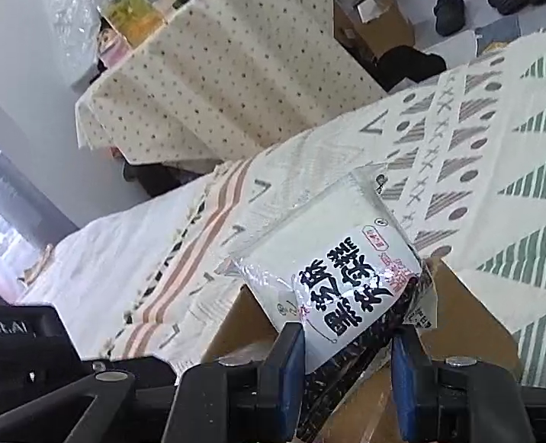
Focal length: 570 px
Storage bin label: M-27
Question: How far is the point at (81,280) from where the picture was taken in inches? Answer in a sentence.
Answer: I'd estimate 41.7 inches.

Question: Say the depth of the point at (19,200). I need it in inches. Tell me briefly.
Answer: About 90.7 inches from the camera.

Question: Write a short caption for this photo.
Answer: A black gripper holds a white-and-black packet over an open cardboard box on a patterned bedspread.

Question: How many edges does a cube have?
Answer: A cube has twelve edges.

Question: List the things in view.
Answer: Gripper, packet, cardboard box, patterned bedspread, dotted fabric

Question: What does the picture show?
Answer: It shows a close view of a black gripper with a shiny packet at a brown cardboard box, with patterned fabric spread out behind.

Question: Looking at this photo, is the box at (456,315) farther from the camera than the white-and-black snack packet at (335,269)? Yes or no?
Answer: Yes.

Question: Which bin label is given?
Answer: The storage bin label is M-27.

